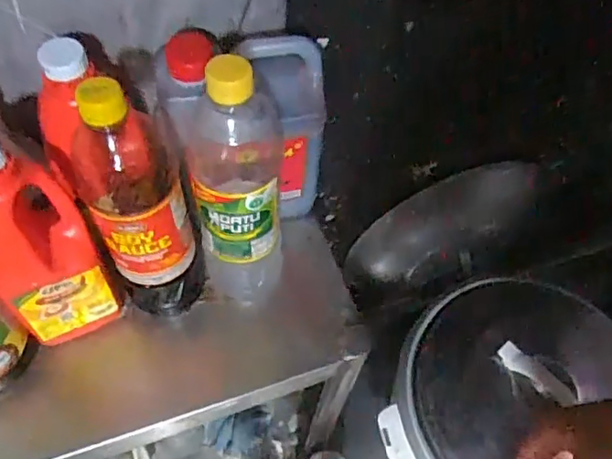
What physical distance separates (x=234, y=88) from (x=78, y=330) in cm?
31.9

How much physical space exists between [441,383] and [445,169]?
1.201 ft

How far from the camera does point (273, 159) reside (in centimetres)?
52.8

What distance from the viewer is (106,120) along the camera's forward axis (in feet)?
1.179

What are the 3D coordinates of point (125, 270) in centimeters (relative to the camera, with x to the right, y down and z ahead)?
(-16.0, 3.6, 49.1)

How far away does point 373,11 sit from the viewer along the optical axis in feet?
1.746

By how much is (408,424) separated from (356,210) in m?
0.369

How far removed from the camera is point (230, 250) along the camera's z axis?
1.667 feet

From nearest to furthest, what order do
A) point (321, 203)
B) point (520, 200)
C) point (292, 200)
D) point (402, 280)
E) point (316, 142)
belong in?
point (316, 142) < point (292, 200) < point (321, 203) < point (520, 200) < point (402, 280)

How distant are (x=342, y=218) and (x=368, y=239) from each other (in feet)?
0.359

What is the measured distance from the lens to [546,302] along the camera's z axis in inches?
41.35

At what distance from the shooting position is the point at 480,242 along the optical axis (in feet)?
3.420

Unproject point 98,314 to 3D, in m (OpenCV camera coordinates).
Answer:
(-0.202, 0.082, 0.539)

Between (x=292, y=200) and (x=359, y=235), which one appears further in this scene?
(x=359, y=235)

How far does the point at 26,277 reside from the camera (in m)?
0.443

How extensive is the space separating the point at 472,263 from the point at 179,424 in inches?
28.38

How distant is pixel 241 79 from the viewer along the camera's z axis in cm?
37.0

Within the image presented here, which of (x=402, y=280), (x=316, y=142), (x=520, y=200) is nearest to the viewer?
(x=316, y=142)

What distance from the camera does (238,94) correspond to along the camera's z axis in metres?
0.371

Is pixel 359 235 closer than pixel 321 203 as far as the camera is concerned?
No

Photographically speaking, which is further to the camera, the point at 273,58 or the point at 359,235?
the point at 359,235

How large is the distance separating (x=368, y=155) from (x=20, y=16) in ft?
1.625

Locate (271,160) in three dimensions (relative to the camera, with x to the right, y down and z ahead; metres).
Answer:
(-0.033, -0.066, 0.529)
